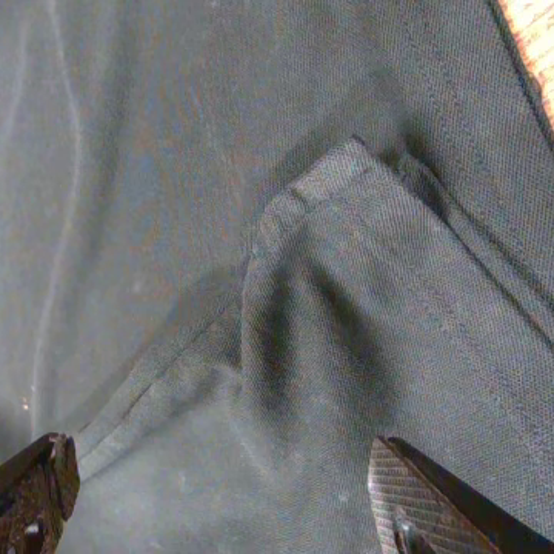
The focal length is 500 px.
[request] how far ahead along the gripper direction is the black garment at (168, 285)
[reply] 12.0 cm.
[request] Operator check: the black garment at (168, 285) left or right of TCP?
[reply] Left.
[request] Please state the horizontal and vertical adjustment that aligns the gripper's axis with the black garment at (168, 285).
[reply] Left: 2.4 cm, then down: 2.1 cm.
